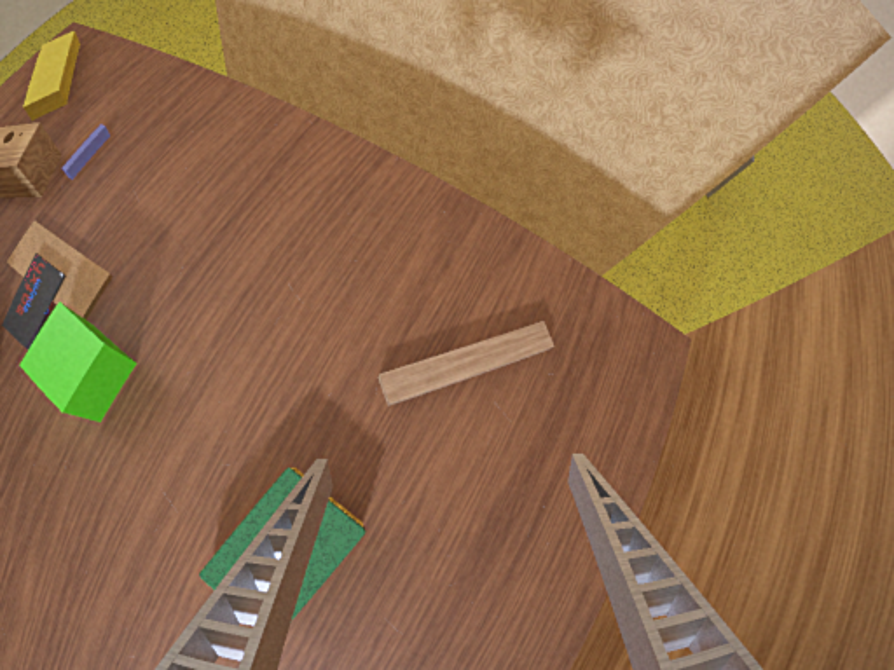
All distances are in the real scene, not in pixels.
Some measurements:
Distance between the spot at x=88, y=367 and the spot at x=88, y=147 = 25.0 centimeters
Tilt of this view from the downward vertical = 22°
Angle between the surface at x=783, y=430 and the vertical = 0°
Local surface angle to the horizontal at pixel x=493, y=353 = 0°
